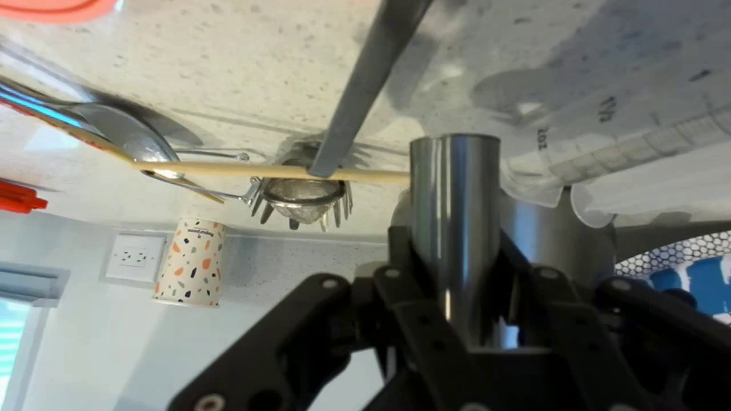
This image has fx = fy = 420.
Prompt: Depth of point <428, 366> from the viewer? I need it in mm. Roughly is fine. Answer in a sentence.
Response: The camera is separated from point <428, 366> by 80 mm.

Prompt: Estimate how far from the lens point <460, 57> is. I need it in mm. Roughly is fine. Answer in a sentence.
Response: Point <460, 57> sits 141 mm from the camera.

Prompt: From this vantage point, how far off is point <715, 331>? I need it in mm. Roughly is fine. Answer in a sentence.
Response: Looking through the camera, point <715, 331> is about 99 mm away.

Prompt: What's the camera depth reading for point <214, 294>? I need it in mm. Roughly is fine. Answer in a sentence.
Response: Point <214, 294> sits 554 mm from the camera.

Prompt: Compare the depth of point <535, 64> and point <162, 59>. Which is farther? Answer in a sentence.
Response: For point <535, 64> versus point <162, 59>, the deeper object is point <162, 59>.

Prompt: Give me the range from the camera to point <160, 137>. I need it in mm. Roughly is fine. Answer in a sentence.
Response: The estimated depth of point <160, 137> from the camera is 224 mm.

